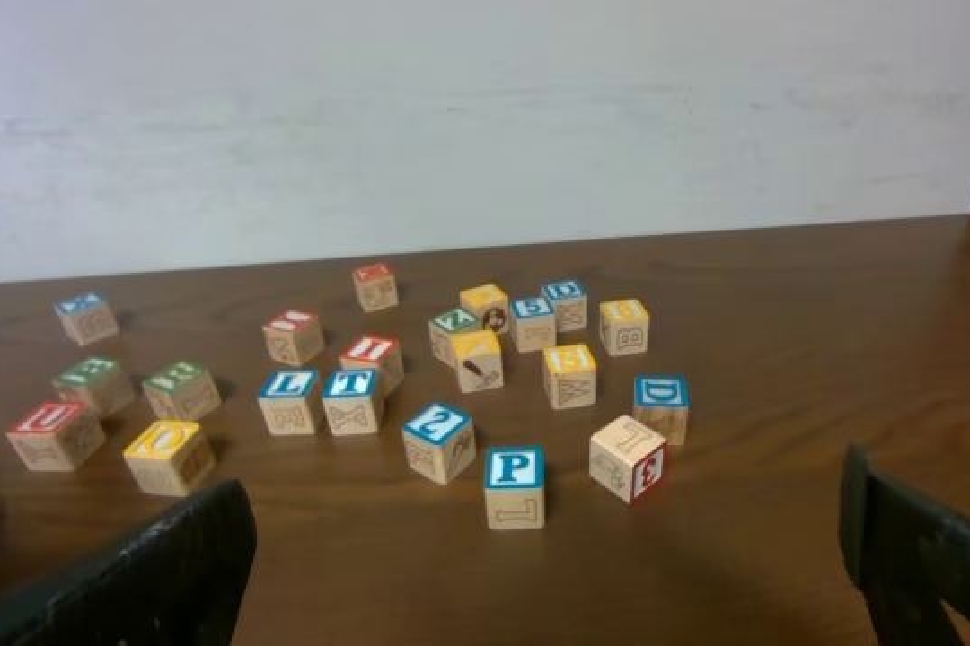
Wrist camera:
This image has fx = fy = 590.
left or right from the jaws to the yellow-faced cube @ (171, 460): left
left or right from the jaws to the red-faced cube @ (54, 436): left
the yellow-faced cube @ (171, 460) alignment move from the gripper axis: left by 202 mm, down by 128 mm
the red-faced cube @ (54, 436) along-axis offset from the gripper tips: 205 mm
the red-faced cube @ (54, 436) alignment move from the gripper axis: left by 287 mm, down by 131 mm
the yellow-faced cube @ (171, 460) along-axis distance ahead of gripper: 180 mm
